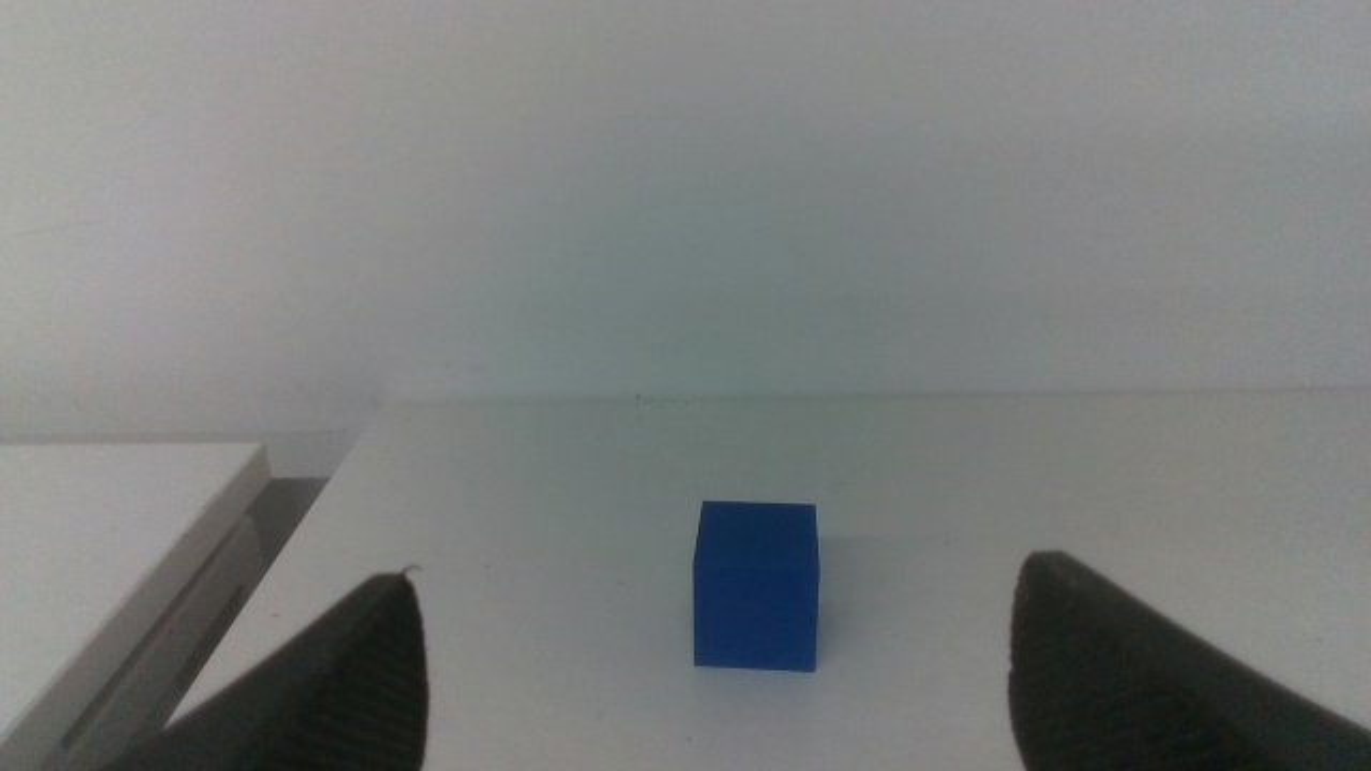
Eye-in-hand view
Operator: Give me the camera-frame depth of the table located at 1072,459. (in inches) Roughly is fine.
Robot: About 22 in
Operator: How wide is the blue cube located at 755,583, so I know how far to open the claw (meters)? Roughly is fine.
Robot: About 0.05 m
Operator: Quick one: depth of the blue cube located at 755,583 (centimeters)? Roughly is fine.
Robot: About 38 cm
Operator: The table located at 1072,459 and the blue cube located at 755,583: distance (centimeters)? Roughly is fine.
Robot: About 27 cm
